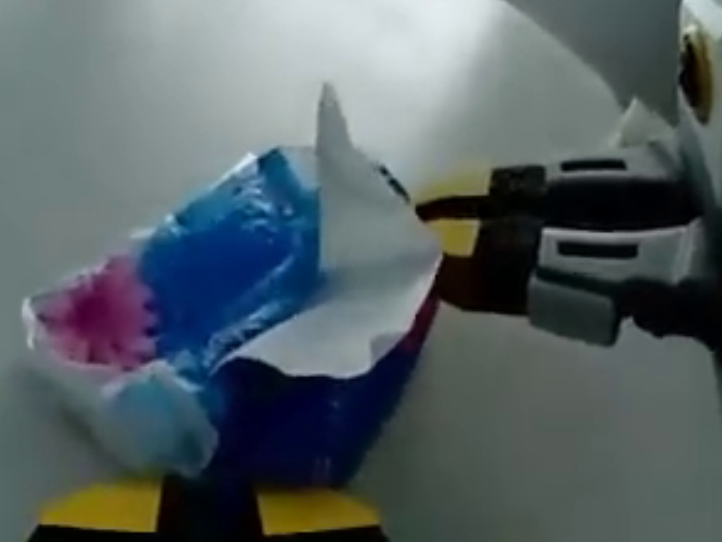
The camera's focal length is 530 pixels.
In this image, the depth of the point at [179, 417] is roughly 10.8 centimetres.
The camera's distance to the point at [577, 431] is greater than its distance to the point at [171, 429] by 12.2 centimetres.
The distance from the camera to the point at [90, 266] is 16.6 centimetres.
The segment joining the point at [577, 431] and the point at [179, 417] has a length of 19.6 centimetres.
